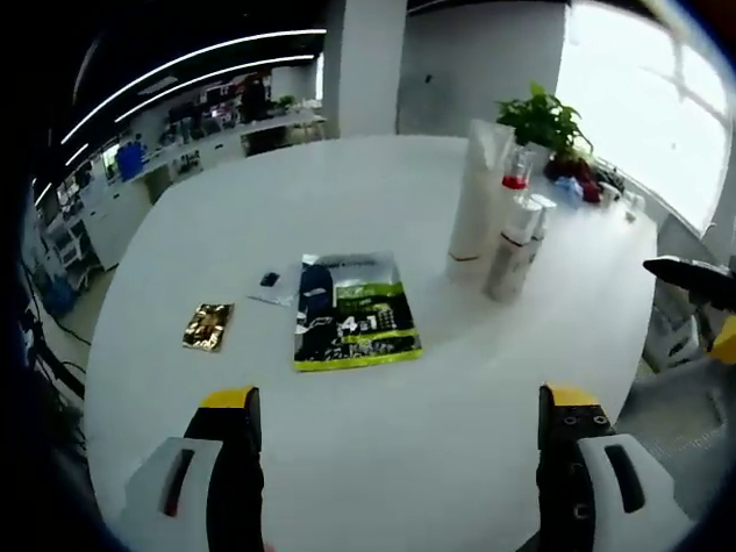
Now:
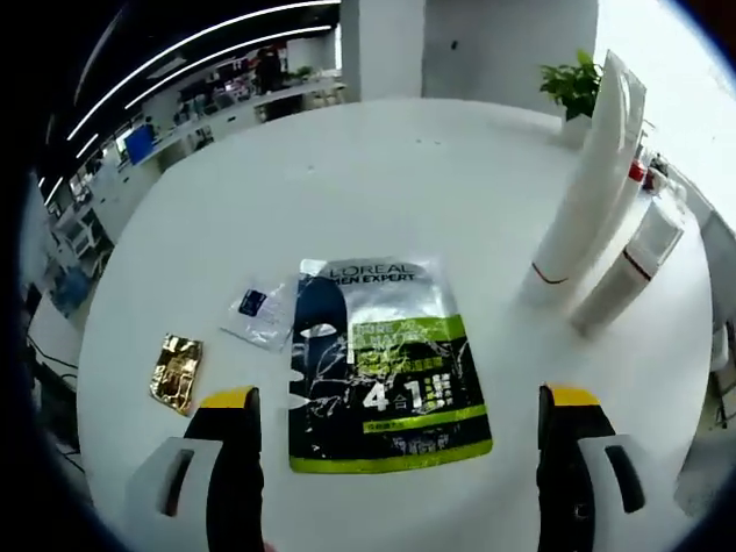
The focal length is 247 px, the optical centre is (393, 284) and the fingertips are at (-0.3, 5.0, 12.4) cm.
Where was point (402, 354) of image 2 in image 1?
[365, 301]
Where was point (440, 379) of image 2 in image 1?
[387, 314]
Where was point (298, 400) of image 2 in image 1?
[300, 328]
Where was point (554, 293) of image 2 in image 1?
[466, 269]
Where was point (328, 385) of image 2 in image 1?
[320, 319]
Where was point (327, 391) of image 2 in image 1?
[319, 322]
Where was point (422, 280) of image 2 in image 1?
[380, 264]
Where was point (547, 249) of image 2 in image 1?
[454, 236]
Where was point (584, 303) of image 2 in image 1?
[487, 273]
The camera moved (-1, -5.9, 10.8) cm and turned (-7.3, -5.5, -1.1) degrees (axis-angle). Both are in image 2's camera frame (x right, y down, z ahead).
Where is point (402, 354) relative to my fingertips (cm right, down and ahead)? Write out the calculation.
Match in image 1: (365, 301)
Lens distortion: small
Without the rotation = (365, 301) rotated by (7.3, 5.5, 1.1) degrees = (389, 269)
Parallax in y = 269 − 354 = -85 px
Pixels from centre = 269 − 284 = -15 px
Depth = (focal length × move down − pixels from centre × move ahead) / parallax = (247 × (-5.9) − (-15) × 10.8) / (-85) = (-1457.3 − (-162)) / (-85) = -1295.3 / (-85) = 15.2 cm
Right of the camera = (x − centre x) × depth / focal length = (402 − 393) × 15.2 / 247 = 0.6 cm
Down from the camera = (y − centre y) × depth / focal length = (354 − 284) × 15.2 / 247 = 4.3 cm
From the fingertips = (right, down, depth) − fingertips = (0.6, 4.3, 15.2) − (-0.3, 5.0, 12.4) = (0.9, -0.7, 2.8) cm
Is that point where the fingertips would close? no
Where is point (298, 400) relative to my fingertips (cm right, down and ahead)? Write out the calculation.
Match in image 1: (300, 328)
Lens distortion: too large to triangulate
Estimated depth ≈ 13.1 cm
Right of the camera ≈ -5.8 cm
Down from the camera ≈ 7.1 cm
From the fingertips = (right, down, depth) − fingertips = (-5.8, 7.1, 13.1) − (-0.3, 5.0, 12.4) = (-5.5, 2.1, 0.7) cm
Is that point where the fingertips would close? no
